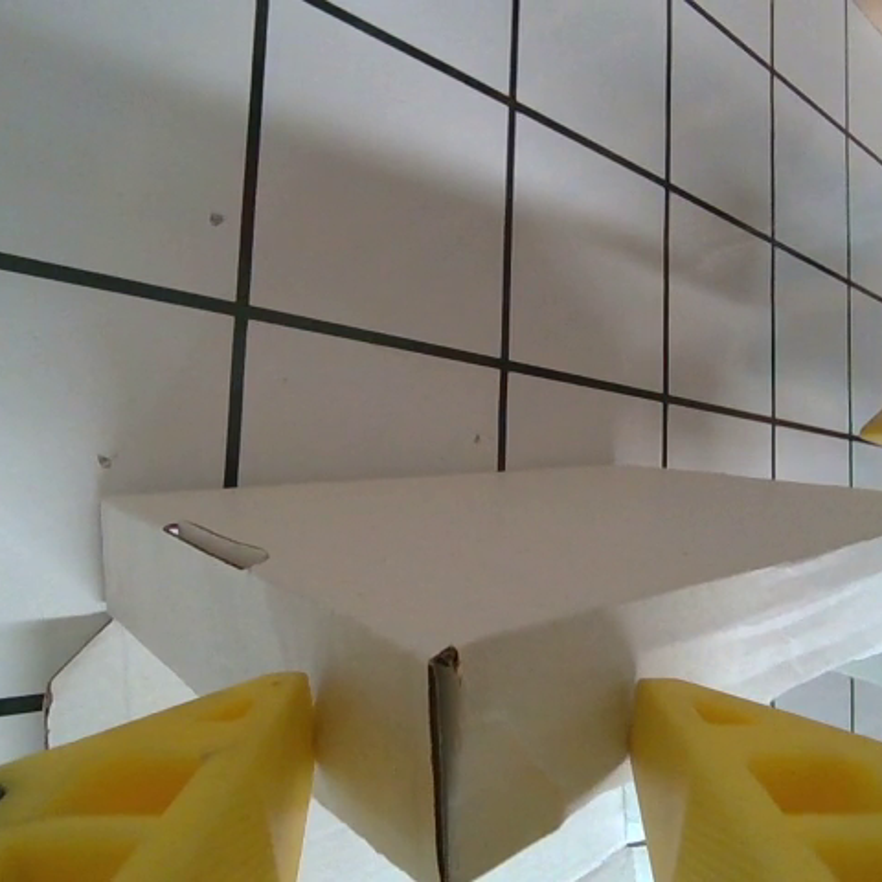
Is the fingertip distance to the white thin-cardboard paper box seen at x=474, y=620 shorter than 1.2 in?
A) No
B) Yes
B

